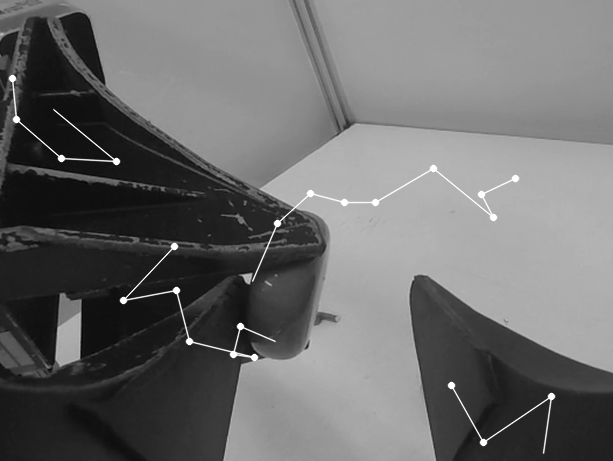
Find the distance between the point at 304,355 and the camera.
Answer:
41.0cm
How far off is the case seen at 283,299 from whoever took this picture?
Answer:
12.5cm
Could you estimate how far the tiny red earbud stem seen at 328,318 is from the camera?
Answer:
43.5cm
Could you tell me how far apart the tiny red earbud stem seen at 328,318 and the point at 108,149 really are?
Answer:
32.6cm
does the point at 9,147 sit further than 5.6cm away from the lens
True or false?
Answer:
True
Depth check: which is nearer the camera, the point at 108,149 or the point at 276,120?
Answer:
The point at 108,149
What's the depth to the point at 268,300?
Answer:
12.5cm
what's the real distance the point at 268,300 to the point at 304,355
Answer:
30.0cm
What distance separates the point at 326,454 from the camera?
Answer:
32.3cm
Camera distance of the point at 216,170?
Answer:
13.7cm
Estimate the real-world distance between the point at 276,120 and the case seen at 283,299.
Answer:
75.4cm
